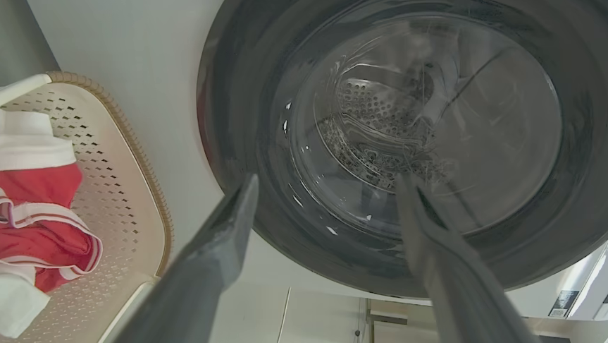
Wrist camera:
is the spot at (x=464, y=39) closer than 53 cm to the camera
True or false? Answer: True.
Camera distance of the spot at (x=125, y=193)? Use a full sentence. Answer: From where the picture was taken, the spot at (x=125, y=193) is about 45.9 cm away.
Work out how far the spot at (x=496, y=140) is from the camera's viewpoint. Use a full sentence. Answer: The spot at (x=496, y=140) sits 38.1 cm from the camera.
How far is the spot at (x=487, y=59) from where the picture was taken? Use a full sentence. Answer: Looking through the camera, the spot at (x=487, y=59) is about 32.6 cm away.
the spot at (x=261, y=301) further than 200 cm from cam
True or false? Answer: False.
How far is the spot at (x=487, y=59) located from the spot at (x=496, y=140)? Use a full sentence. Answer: The segment joining the spot at (x=487, y=59) and the spot at (x=496, y=140) has a length of 10.1 cm.
